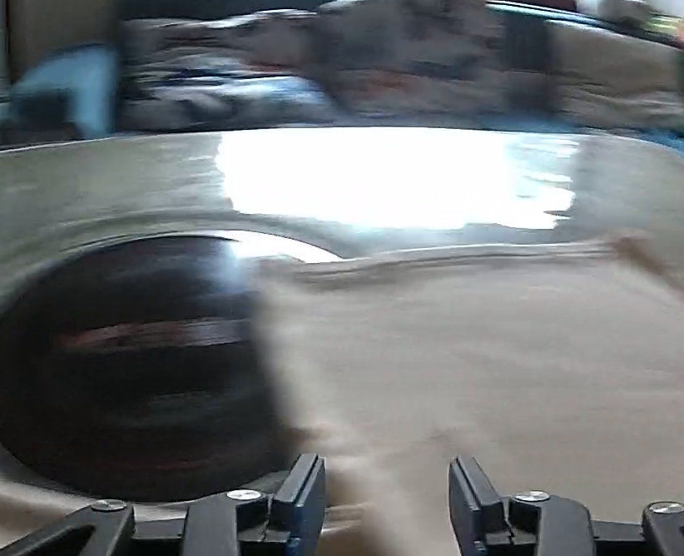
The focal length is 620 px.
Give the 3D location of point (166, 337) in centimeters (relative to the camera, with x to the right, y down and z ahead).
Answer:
(-9.5, 3.1, 32.3)

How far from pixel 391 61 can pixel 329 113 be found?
0.327 meters

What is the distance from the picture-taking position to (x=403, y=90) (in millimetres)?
1958

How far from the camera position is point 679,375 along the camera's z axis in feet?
0.975

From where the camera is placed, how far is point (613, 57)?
2095mm

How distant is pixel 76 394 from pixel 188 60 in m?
1.698

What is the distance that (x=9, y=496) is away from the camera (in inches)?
8.54

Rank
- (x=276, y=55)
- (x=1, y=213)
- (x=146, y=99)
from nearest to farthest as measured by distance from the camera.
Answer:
(x=1, y=213)
(x=146, y=99)
(x=276, y=55)

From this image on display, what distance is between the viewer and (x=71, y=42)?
6.244 feet

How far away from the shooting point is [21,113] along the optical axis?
4.044 ft

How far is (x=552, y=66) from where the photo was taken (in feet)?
7.130

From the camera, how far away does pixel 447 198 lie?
1.641 feet

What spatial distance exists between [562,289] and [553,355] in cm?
7.7

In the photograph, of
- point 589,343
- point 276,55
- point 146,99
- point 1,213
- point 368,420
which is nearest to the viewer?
point 368,420

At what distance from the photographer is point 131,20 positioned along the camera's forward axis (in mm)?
1804

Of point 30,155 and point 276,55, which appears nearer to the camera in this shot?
point 30,155

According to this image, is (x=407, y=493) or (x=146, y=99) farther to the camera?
(x=146, y=99)

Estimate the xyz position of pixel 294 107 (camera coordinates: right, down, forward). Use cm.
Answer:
(-14.0, -49.5, 174.4)

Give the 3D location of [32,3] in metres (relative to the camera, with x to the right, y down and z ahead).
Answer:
(-1.086, -0.965, 1.802)

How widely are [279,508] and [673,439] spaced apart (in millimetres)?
228

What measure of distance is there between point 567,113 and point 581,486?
2.117m

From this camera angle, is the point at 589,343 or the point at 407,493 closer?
the point at 407,493

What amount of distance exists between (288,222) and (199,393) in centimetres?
18.7
